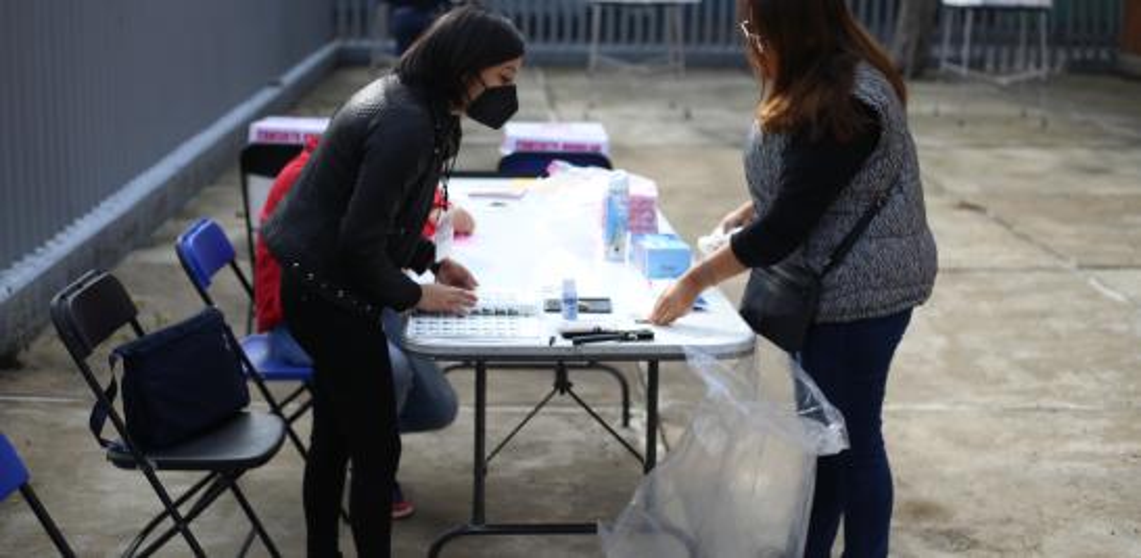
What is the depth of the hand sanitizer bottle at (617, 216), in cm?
490.2
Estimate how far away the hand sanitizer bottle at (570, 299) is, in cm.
423.8
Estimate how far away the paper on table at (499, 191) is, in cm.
593.0
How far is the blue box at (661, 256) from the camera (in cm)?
467.2
